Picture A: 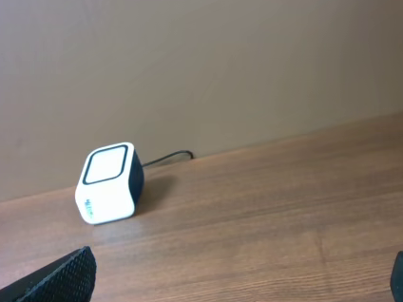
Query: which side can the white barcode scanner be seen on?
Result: Left.
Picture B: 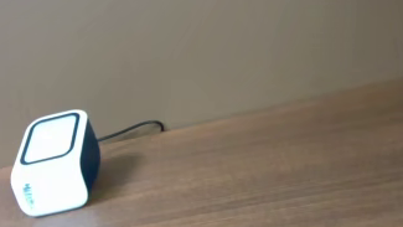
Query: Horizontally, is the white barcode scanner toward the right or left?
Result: Left.
